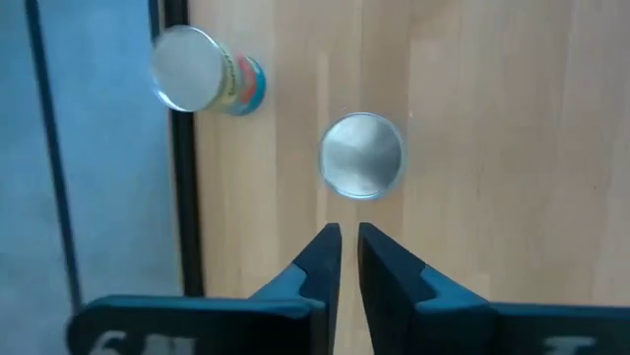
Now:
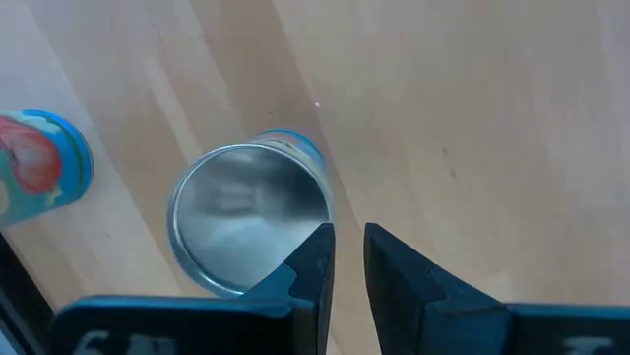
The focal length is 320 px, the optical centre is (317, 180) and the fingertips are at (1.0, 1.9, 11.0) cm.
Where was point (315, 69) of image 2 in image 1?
[418, 92]
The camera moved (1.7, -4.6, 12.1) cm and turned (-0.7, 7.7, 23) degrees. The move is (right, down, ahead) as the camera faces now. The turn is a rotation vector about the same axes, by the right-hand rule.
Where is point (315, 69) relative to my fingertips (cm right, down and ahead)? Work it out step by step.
In image 1: (418, 92)
Lens distortion: small
Corrected for the turn = (418, 92) rotated by (0.7, -7.7, -23) degrees = (332, 67)
Shift in x = 332 − 315 = 17 px
Pixels from centre = 332 − 317 = 15 px
Depth = (focal length × move right − pixels from centre × move ahead) ÷ shift = (320 × 1.7 − 15 × 12.1) ÷ 17 = (544 − 181.5) ÷ 17 = 362.5 ÷ 17 = 21.3 cm
Right of the camera = (x − centre x) × depth ÷ focal length = (315 − 317) × 21.3 ÷ 320 = -0.1 cm
Down from the camera = (y − centre y) × depth ÷ focal length = (69 − 180) × 21.3 ÷ 320 = -7.4 cm
From the fingertips = (right, down, depth) − fingertips = (-0.1, -7.4, 21.3) − (1.0, 1.9, 11.0) = (-1.1, -9.3, 10.3) cm
Would the fingertips close on that exact spot? no
